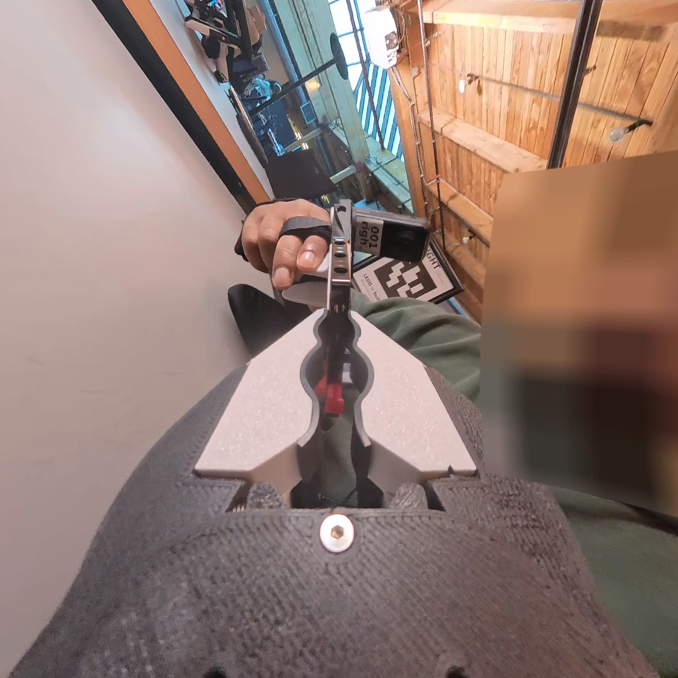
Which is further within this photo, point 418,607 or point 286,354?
point 286,354

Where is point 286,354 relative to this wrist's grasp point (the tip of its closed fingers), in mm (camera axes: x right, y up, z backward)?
(-19, -20, 52)

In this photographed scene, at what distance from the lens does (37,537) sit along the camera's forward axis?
0.325ft

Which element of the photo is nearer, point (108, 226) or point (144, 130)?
point (108, 226)

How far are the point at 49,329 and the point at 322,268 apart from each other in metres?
0.157

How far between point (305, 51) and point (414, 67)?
5.773 feet

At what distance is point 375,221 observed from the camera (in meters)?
0.300

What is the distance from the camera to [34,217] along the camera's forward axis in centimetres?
15.5

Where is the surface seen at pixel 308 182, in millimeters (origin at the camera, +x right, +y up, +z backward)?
(-121, 627, -1136)

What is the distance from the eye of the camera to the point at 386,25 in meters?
3.595

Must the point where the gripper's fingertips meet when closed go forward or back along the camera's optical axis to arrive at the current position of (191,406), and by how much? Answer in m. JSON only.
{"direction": "forward", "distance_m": 0.046}

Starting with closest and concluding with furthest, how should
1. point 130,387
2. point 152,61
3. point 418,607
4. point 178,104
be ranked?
point 418,607, point 130,387, point 152,61, point 178,104

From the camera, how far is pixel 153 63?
45.1 centimetres

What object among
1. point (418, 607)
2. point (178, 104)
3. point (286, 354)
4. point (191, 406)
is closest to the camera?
point (418, 607)

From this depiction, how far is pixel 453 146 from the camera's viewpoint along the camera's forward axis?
4414 mm

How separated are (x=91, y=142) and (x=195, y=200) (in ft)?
0.526

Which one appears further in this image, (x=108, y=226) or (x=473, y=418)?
(x=108, y=226)

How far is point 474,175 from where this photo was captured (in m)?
4.370

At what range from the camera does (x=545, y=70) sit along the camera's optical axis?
8.966ft

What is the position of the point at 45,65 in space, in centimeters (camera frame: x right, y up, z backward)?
(-23.1, 21.5, -22.4)

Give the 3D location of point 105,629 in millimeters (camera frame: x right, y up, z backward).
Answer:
(-33, -41, -40)

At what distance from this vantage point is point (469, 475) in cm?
6.4

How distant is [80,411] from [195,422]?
0.324 ft

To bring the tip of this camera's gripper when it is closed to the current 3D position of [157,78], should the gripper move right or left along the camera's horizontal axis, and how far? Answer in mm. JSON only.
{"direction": "left", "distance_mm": 297}

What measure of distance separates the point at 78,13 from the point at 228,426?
53.3 centimetres

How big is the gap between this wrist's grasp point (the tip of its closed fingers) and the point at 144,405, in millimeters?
125

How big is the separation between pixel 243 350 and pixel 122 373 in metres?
0.156
